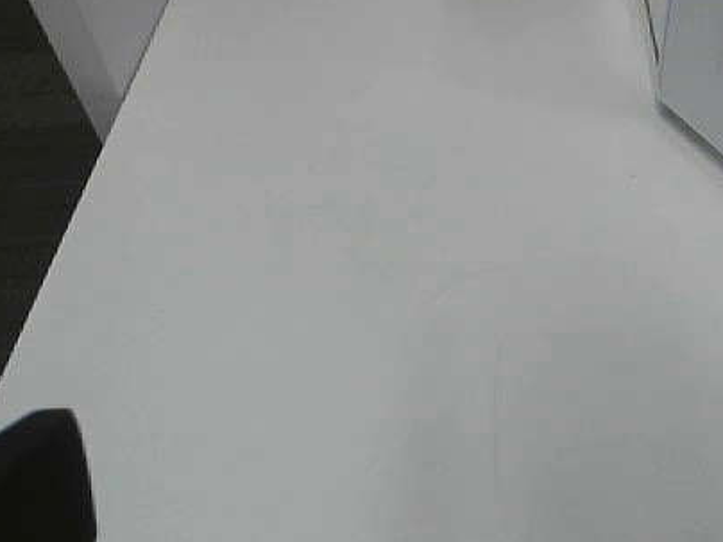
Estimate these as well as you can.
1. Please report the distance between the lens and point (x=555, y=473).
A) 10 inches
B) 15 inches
B
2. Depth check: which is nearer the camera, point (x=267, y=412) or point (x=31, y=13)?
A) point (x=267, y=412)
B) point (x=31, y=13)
A
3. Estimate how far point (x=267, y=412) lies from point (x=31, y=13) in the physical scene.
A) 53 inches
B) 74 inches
B
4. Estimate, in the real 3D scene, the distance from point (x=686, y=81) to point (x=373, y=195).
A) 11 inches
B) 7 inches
B
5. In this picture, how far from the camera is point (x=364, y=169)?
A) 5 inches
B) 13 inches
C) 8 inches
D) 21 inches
D
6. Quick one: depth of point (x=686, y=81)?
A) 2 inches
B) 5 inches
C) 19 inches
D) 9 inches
C
